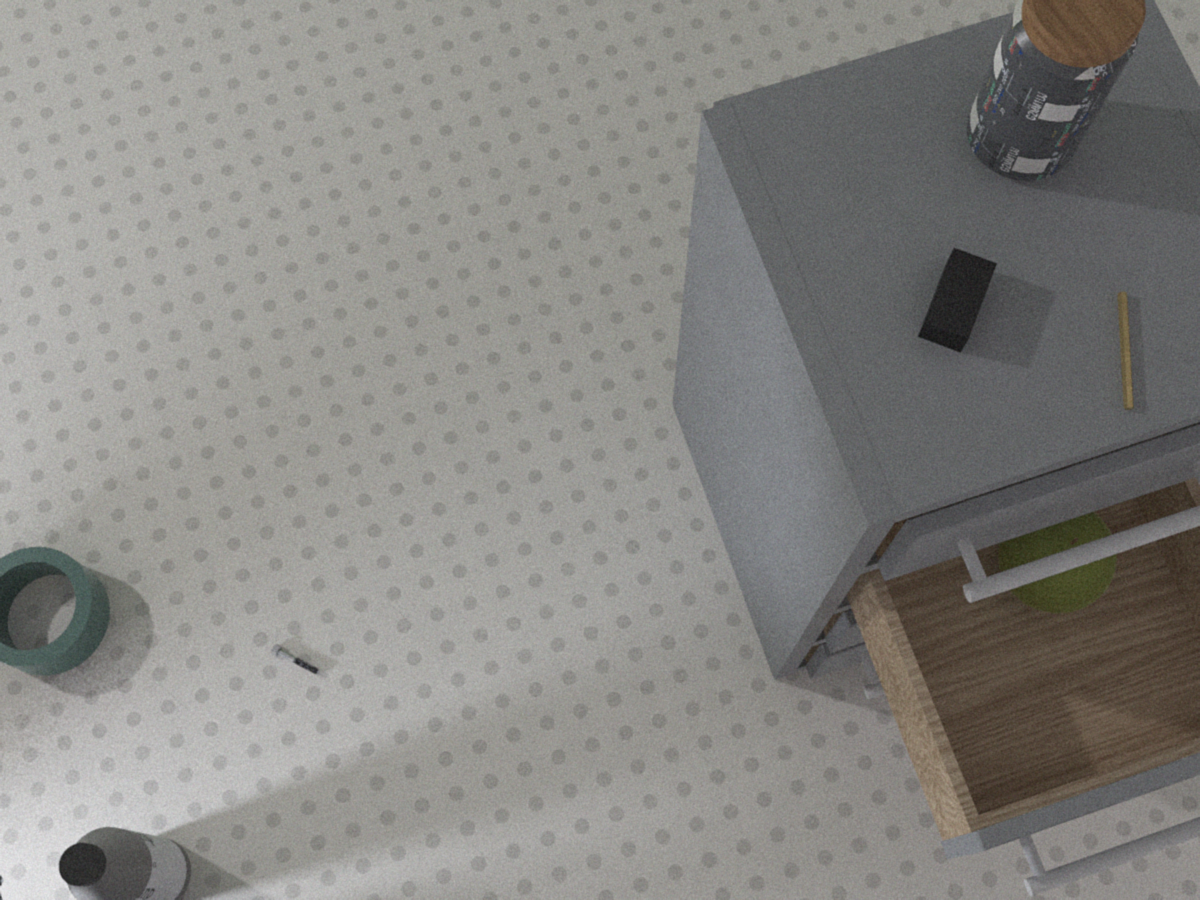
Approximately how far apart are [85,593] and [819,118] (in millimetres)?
752

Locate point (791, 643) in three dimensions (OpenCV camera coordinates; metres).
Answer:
(0.146, 0.148, 1.131)

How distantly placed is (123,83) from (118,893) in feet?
2.591

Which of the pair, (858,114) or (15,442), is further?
(15,442)

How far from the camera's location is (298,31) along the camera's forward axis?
147.6 cm

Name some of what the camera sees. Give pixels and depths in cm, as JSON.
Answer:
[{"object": "bolt", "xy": [293, 659], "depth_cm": 127.3}, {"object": "block", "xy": [957, 300], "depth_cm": 80.7}]

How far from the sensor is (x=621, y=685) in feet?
4.166

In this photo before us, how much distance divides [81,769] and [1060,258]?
2.945 feet

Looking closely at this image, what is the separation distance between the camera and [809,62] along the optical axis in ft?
4.784

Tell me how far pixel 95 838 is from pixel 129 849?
2.6 cm

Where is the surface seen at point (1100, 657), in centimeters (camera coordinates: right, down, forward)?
(34.0, 14.1, 100.7)

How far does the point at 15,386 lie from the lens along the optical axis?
4.469 ft

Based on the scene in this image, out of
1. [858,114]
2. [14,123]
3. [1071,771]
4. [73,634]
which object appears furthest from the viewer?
[14,123]

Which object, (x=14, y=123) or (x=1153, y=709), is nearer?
(x=1153, y=709)

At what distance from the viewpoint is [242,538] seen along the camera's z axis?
131.5 centimetres

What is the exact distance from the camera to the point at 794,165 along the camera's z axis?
2.809ft

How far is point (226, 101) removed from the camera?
4.765ft

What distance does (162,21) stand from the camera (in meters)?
1.482
